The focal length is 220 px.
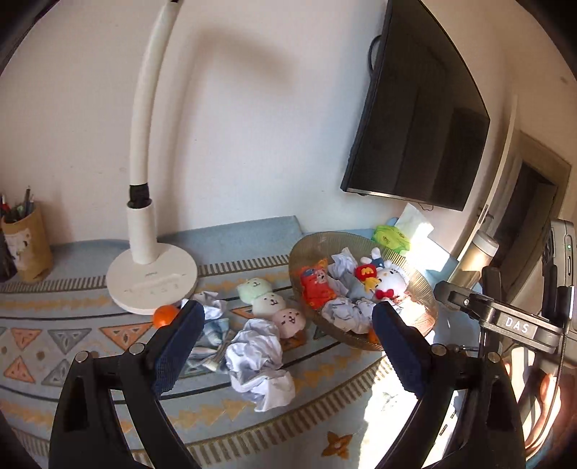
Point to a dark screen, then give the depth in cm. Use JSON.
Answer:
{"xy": [415, 126], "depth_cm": 39.9}

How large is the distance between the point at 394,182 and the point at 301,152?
0.753 ft

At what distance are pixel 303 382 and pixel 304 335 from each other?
0.075 m

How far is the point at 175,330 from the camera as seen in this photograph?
79 millimetres

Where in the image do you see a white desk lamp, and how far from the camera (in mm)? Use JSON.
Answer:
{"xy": [152, 285], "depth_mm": 281}

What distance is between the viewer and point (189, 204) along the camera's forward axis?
0.386 m

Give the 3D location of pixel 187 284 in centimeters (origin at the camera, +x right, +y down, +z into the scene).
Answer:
(-14.8, 6.5, 30.7)

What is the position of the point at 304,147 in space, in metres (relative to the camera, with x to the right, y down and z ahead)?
(0.038, -0.194, 0.431)

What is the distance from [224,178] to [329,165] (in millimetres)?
241

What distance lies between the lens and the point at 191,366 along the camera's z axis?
0.708ft

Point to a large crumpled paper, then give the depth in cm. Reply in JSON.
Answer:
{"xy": [260, 364], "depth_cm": 20.4}

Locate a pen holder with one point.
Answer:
(27, 245)

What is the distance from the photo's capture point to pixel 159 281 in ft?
0.964

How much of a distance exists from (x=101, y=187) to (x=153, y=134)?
13.0 cm

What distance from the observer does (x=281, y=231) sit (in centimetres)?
49.6

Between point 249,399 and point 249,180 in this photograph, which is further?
point 249,180

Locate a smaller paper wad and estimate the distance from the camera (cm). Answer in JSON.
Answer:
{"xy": [209, 303], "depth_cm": 26.7}

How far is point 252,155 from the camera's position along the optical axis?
392 millimetres

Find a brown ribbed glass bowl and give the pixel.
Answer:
(314, 249)

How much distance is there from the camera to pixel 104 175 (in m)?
0.268

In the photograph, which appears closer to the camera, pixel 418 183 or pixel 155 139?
pixel 155 139

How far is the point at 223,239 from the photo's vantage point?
0.436 meters

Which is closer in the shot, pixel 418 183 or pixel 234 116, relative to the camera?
pixel 234 116
